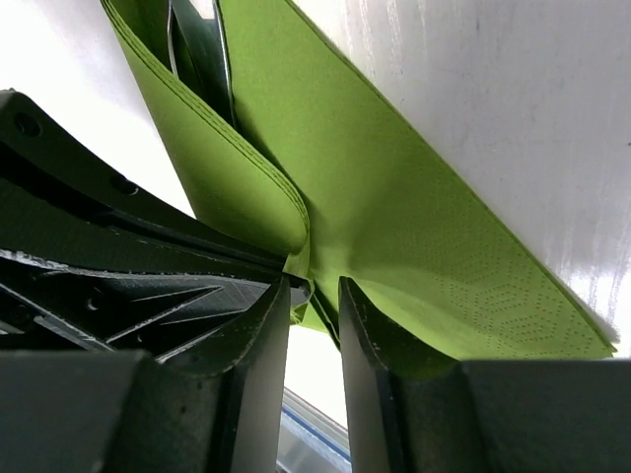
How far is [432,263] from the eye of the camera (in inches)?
5.49

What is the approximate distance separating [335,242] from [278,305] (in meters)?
0.060

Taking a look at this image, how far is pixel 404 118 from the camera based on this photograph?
11.2 centimetres

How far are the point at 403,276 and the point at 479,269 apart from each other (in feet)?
0.108

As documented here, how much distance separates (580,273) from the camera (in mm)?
106

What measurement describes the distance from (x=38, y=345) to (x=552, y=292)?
17.6 cm

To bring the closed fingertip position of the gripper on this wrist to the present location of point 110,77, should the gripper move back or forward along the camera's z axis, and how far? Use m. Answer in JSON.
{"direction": "forward", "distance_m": 0.083}

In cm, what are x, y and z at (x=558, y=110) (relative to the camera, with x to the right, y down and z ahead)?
(5.4, -2.7, 8.6)

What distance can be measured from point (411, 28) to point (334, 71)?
0.028 m

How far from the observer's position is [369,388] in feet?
0.218

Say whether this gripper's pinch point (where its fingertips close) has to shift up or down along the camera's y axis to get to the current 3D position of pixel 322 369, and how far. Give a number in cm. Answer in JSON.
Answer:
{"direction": "down", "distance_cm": 8.8}

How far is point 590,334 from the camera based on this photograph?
4.52 inches

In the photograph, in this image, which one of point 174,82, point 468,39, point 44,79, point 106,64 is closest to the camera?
point 468,39

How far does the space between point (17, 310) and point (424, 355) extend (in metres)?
0.136

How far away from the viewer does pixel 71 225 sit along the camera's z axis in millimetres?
120

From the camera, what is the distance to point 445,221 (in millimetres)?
124

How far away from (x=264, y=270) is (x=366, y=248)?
4.2 centimetres

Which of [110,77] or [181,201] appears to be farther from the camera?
[181,201]

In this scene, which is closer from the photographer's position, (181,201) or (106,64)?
(106,64)

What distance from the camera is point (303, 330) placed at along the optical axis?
27.3 centimetres

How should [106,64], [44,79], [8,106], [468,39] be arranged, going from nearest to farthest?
[468,39]
[8,106]
[106,64]
[44,79]

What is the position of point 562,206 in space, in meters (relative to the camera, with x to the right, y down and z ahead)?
(0.062, -0.006, 0.098)

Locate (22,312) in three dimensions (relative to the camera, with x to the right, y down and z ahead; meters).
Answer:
(-0.103, 0.028, 0.131)

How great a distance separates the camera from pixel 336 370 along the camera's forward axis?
0.280 metres

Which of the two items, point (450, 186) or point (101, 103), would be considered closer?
point (450, 186)

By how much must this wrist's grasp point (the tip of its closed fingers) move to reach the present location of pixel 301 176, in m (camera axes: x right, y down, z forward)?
(-0.006, -0.040, 0.006)

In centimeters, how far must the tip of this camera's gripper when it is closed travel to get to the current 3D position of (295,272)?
2.1
